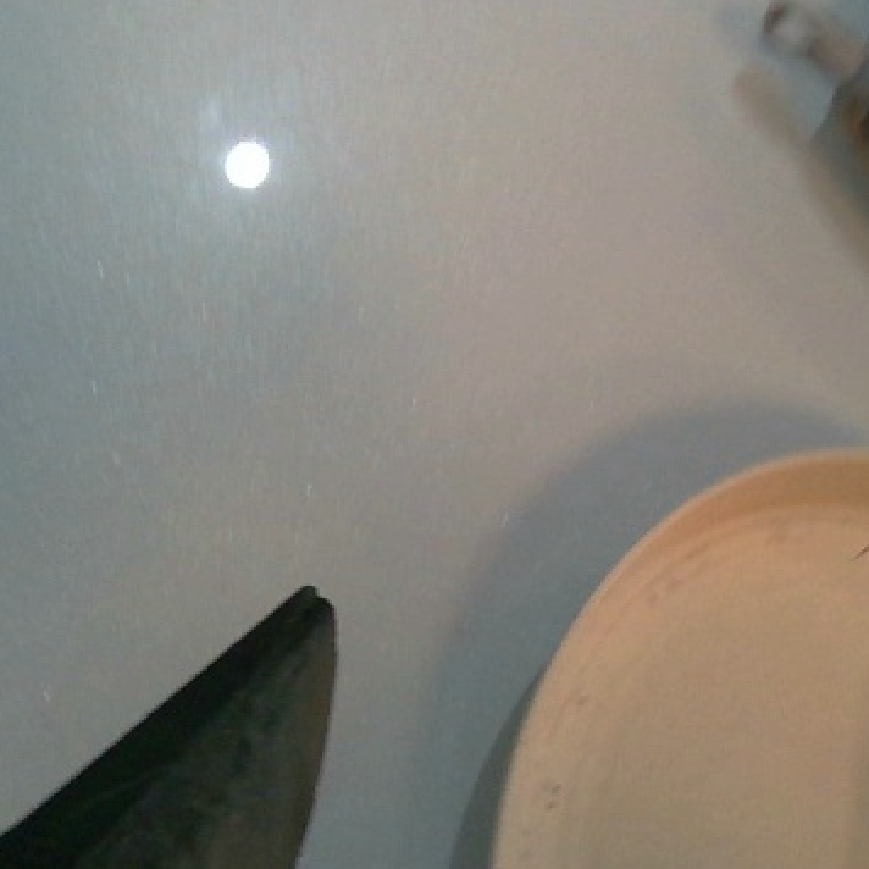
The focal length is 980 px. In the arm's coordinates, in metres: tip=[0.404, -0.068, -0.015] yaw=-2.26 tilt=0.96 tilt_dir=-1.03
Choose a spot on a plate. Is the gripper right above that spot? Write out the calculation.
Plate: at (765, 704)
Where the gripper would land: (318, 708)
Offset right in the picture ≈ 0.118 m
Offset up in the picture ≈ 0.006 m
Picture right, in the arm's axes = (cos(yaw), sin(yaw)) = (cos(-2.26), sin(-2.26)) = (-0.636, -0.772)
Picture up, in the arm's axes = (-sin(yaw), cos(yaw)) = (0.772, -0.636)
Move = offset right × picture right + offset up × picture up = 0.118 × (-0.636, -0.772) + 0.006 × (0.772, -0.636) = (-0.070, -0.095) m
Goal = tip + move = (0.404, -0.068) + (-0.070, -0.095) = (0.334, -0.163) m
Distance to move = √((-0.070)² + (-0.095)²) = 0.118 m
Lined up (within 0.02 m)? 0.118 ≥ 0.02, so no
